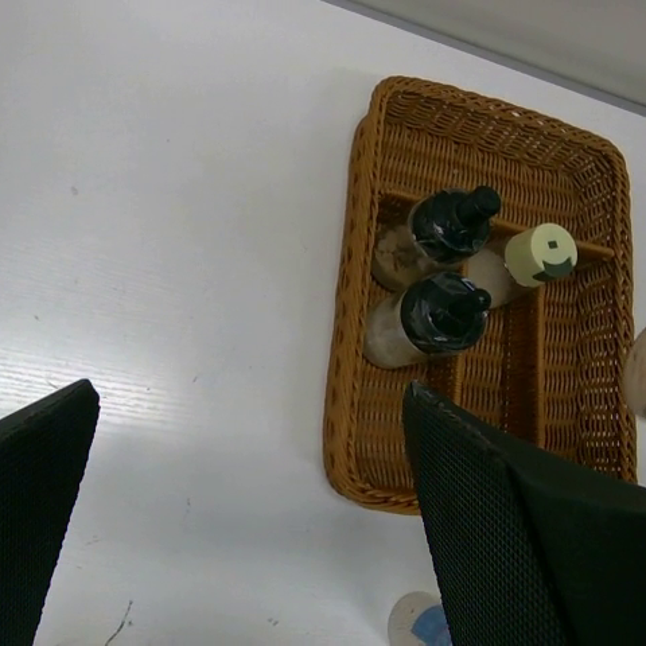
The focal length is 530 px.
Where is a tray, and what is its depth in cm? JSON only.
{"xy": [541, 377], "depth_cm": 47.6}
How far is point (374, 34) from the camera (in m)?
0.58
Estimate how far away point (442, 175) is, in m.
0.55
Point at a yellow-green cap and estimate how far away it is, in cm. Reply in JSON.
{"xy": [541, 255], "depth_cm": 43.2}
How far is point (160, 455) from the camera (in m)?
0.44
